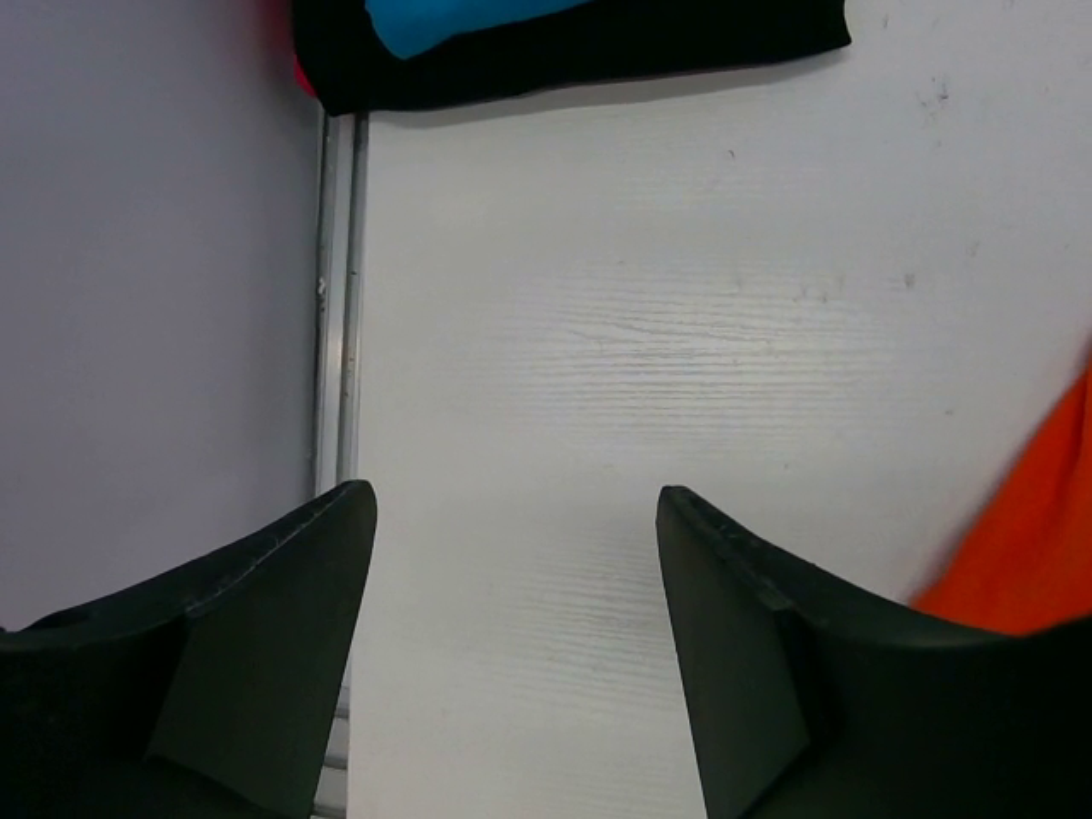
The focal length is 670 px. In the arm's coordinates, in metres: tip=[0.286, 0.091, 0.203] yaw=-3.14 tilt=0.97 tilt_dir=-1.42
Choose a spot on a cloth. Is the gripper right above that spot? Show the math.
Cloth: pixel (598, 41)
Going straight down, the gripper lands at: (610, 481)
Error right in the picture ≈ 0.000 m
Error up in the picture ≈ 0.201 m
Picture right, in the arm's axes = (cos(yaw), sin(yaw)) = (cos(-3.14), sin(-3.14)) = (-1.000, -0.002)
Picture up, in the arm's axes = (-sin(yaw), cos(yaw)) = (0.002, -1.000)
Move = error right × picture right + error up × picture up = 0.000 × (-1.000, -0.002) + 0.201 × (0.002, -1.000) = (0.000, -0.201) m
Goal = tip + move = (0.286, 0.091) + (0.000, -0.201) = (0.286, -0.110) m
Distance to move = √(0.000² + (-0.201)²) = 0.201 m
Lined up (within 0.02 m)? 0.201 ≥ 0.02, so no
